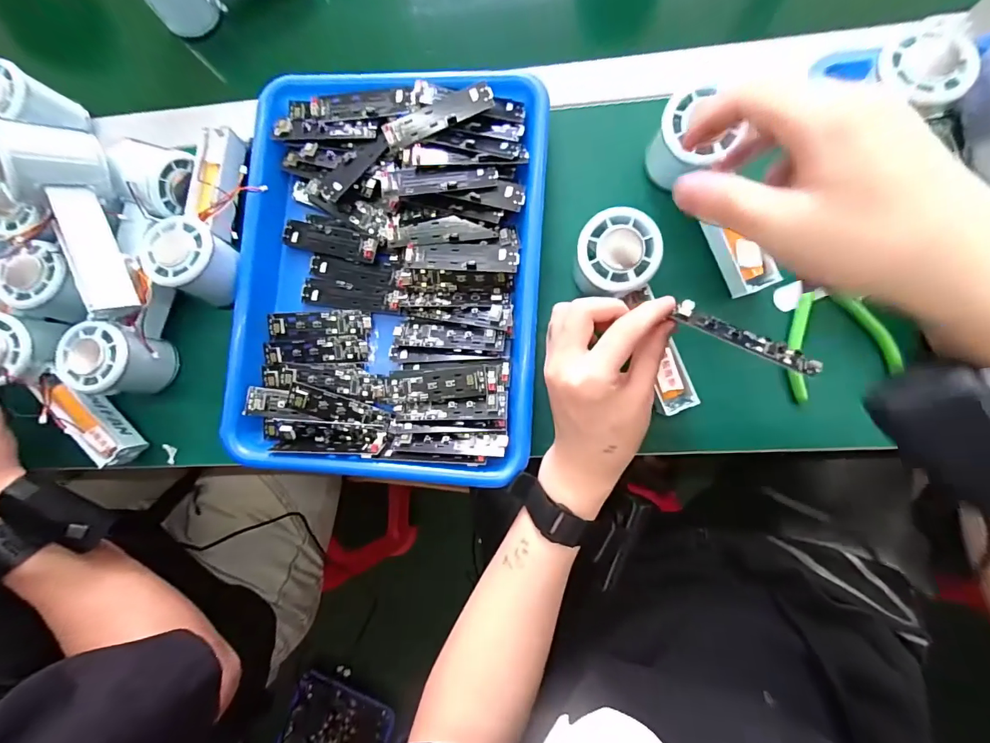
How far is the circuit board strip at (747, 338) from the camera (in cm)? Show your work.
Edges: (676, 308), (821, 372)
Physical span ≈ 9.9 cm
Span in the image = sqrt((821 - 676)^2 + (372 - 308)^2) = 158 px
Focal length ≈ 430 px
Distance = focal length * physical span / span in the image = 430 * 9.9 / 158 = 26.9 cm
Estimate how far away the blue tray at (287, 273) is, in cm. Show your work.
Edges: (383, 73), (383, 481)
Physical span ≈ 33.8 cm
Span in the image = 481 - 73 = 408 px
Distance = focal length * physical span / span in the image = 430 * 33.8 / 408 = 35.6 cm
